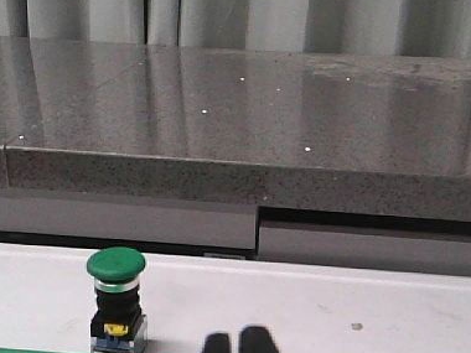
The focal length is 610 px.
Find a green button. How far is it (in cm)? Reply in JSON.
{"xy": [115, 264], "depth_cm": 39.6}
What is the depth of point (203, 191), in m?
0.532
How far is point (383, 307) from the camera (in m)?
0.495
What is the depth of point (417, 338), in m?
0.459
